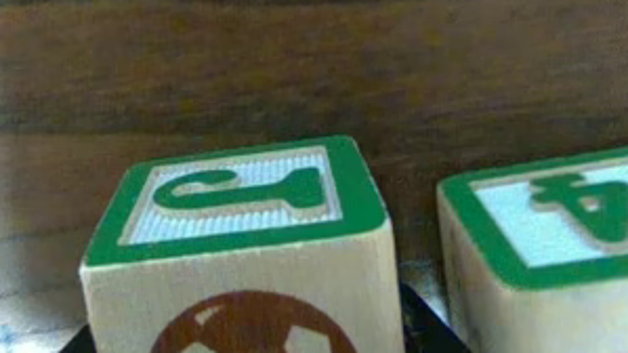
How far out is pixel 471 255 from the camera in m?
0.077

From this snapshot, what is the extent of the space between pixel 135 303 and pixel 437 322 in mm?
38

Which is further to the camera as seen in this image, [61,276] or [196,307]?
[61,276]

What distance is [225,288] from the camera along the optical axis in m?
0.068

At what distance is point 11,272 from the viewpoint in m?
0.096

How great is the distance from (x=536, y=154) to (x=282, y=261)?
1.70 inches

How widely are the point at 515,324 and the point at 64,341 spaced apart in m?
0.064

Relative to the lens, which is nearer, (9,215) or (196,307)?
(196,307)

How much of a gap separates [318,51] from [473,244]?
0.030m

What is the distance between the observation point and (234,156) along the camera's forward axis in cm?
8.7

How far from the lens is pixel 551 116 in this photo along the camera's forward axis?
0.301 ft

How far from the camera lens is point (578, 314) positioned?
68 mm

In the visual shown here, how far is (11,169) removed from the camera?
0.090m

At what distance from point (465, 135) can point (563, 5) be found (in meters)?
0.020

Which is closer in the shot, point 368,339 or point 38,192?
point 368,339

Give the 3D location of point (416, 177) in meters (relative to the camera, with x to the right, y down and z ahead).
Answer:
(0.014, 0.000, 0.094)

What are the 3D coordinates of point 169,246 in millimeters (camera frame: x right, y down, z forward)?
(-15, 7, 69)

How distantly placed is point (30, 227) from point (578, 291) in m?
0.069

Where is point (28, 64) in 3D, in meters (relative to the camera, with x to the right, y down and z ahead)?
(-0.037, -0.015, 0.085)

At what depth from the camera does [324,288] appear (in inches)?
2.70

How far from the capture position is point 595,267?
2.71 inches
